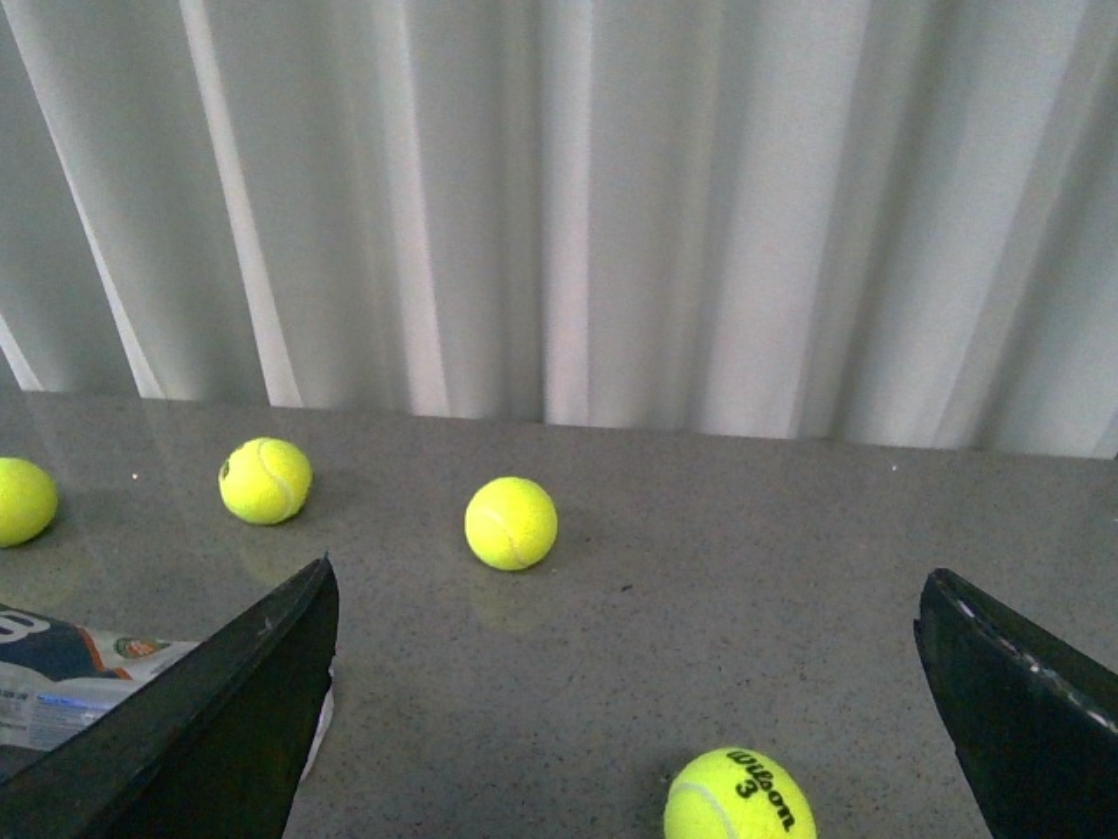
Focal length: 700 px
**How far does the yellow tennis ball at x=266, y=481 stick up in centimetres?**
I'd say 6.7 cm.

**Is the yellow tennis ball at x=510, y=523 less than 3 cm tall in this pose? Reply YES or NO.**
NO

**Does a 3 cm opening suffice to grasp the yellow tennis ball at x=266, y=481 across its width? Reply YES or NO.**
NO

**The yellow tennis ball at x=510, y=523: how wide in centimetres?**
Close to 6.7 cm.

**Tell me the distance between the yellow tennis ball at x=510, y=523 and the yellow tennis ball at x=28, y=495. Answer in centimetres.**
I'd say 38.4 cm.

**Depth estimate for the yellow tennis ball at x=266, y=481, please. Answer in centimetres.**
About 53.8 cm.

